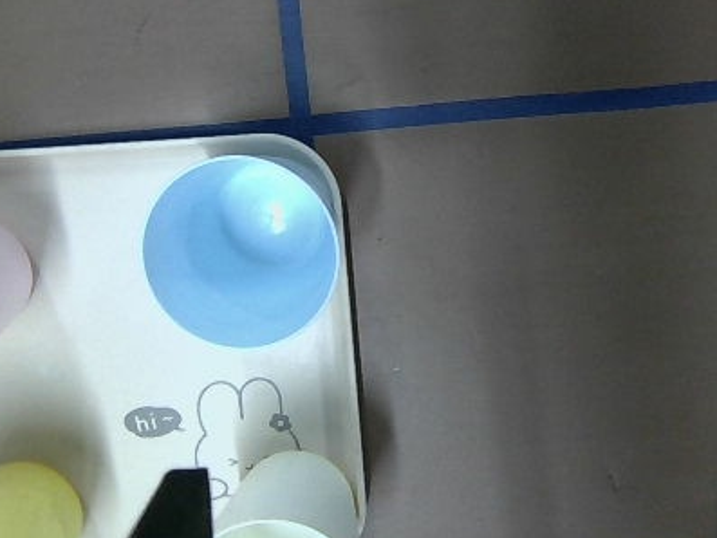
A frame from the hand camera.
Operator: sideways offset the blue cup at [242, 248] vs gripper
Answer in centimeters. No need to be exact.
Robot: Left 9 centimeters
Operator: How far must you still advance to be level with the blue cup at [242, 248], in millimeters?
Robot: 239 millimeters
